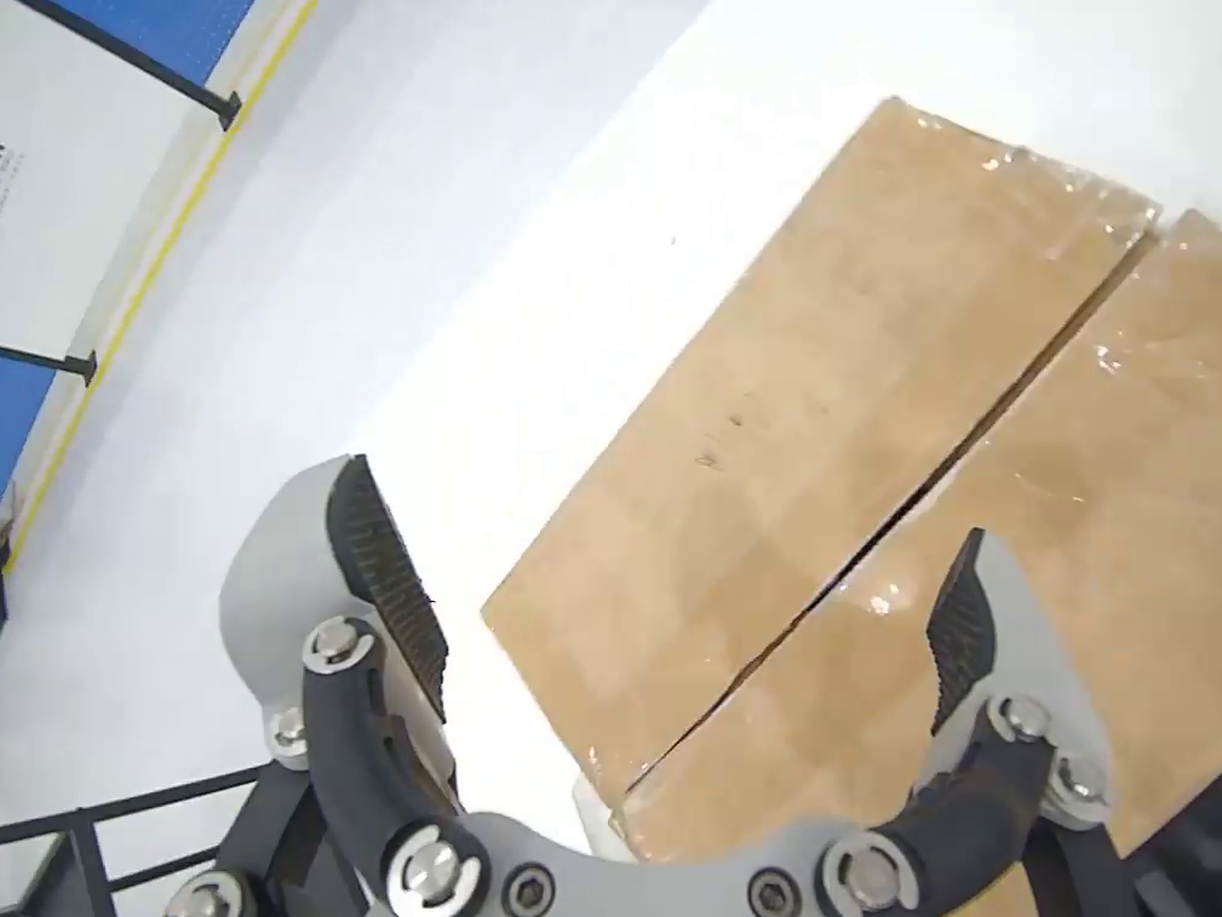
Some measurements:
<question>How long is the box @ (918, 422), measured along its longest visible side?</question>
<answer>31 cm</answer>
